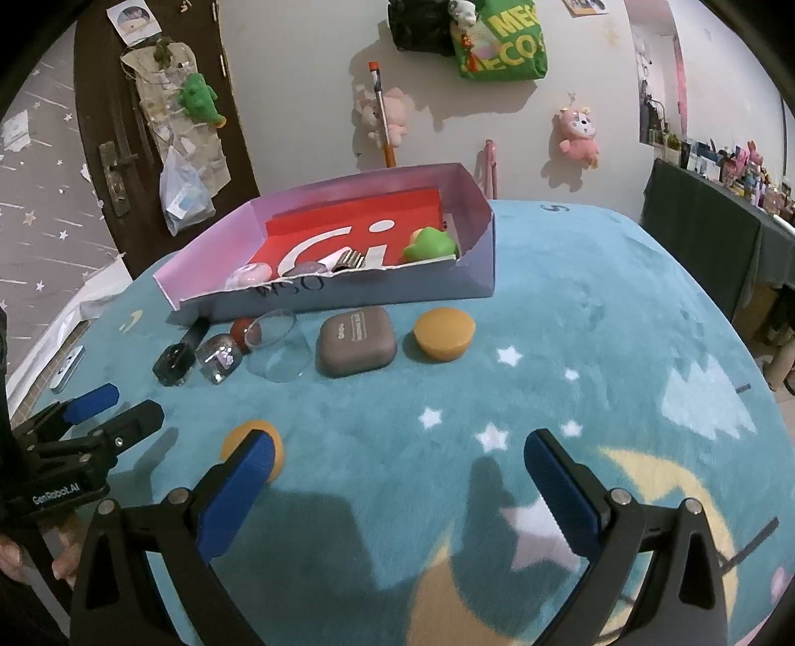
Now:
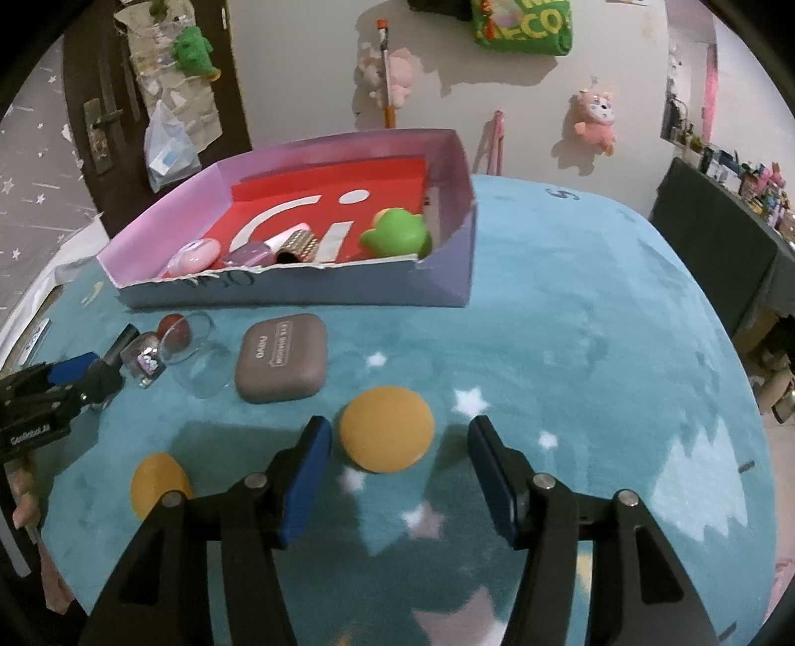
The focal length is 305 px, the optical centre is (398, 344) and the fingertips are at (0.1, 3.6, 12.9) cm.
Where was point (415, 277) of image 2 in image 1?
[454, 273]
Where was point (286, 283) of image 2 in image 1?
[350, 287]
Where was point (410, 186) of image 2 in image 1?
[429, 213]
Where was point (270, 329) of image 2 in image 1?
[345, 319]
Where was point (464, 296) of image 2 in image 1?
[491, 287]
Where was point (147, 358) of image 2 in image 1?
[225, 353]
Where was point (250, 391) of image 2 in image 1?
[336, 362]
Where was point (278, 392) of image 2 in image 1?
[361, 361]
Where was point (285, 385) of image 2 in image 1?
[367, 354]
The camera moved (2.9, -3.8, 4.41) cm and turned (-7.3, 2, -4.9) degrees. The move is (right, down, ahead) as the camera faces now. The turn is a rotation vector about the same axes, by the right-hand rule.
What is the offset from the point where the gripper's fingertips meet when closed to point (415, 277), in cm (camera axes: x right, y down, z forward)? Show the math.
In image 1: (454, 273)
Lens distortion: small
Corrected for the turn = (454, 273) rotated by (7.3, -2, 4.9) degrees = (453, 236)
Disparity in y = 236 - 277 = -41 px
Pixels from centre = 236 - 344 = -108 px
Depth = (focal length × move down - pixels from centre × move ahead) / disparity = (305 × (-3.8) - (-108) × 4.41) / (-41) = (-1159 - (-476.28)) / (-41) = -682.72 / (-41) = 16.7 cm
Right of the camera = (x - centre x) × depth / focal length = (415 - 398) × 16.7 / 305 = 0.9 cm
Down from the camera = (y - centre y) × depth / focal length = (277 - 344) × 16.7 / 305 = -3.7 cm
From the fingertips = (right, down, depth) - fingertips = (0.9, -3.7, 16.7) - (0.1, 3.6, 12.9) = (0.8, -7.3, 3.8) cm
Between the fingers? no
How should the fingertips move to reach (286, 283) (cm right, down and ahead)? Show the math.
In image 1: (350, 287)
Lens distortion: too large to triangulate
Estimated depth ≈ 17.0 cm
Right of the camera ≈ -6.6 cm
Down from the camera ≈ -3.6 cm
From the fingertips = (right, down, depth) - fingertips = (-6.6, -3.6, 17.0) - (0.1, 3.6, 12.9) = (-6.7, -7.2, 4.1) cm
Between the fingers? no
